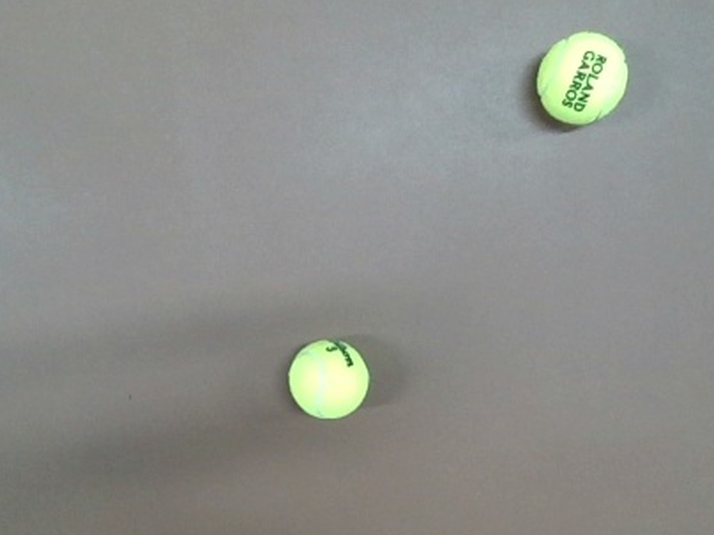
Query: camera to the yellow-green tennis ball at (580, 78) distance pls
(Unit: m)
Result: 0.511
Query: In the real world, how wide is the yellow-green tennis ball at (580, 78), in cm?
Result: 6.6
